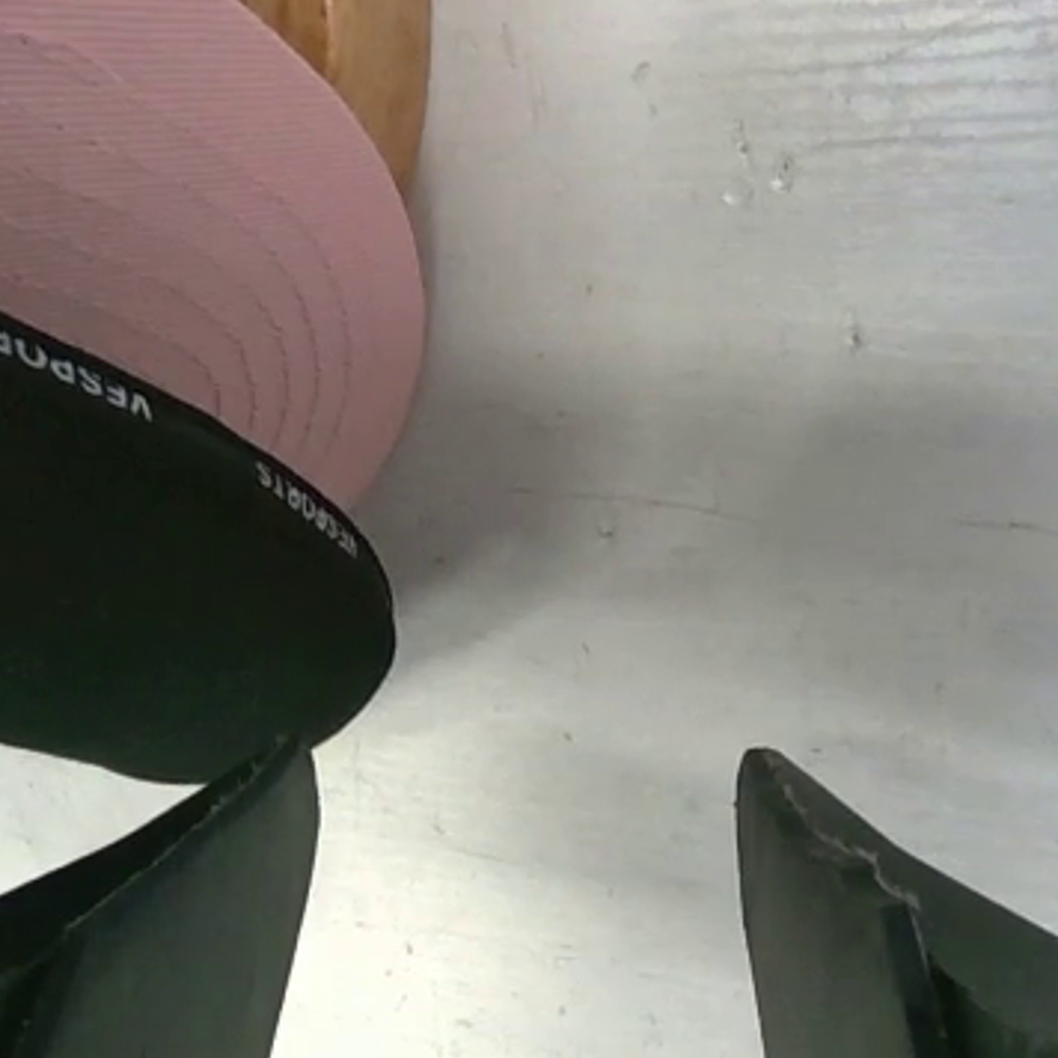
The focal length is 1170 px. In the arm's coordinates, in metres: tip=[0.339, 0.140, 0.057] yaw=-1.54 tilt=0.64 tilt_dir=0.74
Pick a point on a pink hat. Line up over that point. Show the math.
Pink hat: at (25, 108)
Spot straight below the gripper: (651, 653)
Gap right in the image ≈ -0.044 m
Gap up in the image ≈ 0.077 m
Image right, in the arm's axes = (cos(yaw), sin(yaw)) = (cos(-1.54), sin(-1.54)) = (0.031, -1.000)
Image up, in the arm's axes = (-sin(yaw), cos(yaw)) = (1.000, 0.031)
Move = gap right · image right + gap up · image up = -0.044 · (0.031, -1.000) + 0.077 · (1.000, 0.031) = (0.076, 0.046) m
Goal = tip + move = (0.339, 0.140) + (0.076, 0.046) = (0.415, 0.186) m
Length of the move = √(0.076² + 0.046²) = 0.089 m
Lined up before the move (within 0.02 m)? 0.089 ≥ 0.02, so no
